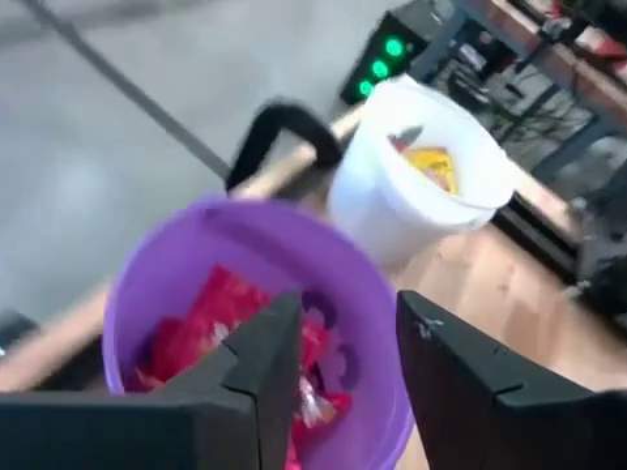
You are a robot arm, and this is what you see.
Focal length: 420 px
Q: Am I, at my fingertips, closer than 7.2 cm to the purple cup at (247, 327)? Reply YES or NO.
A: YES
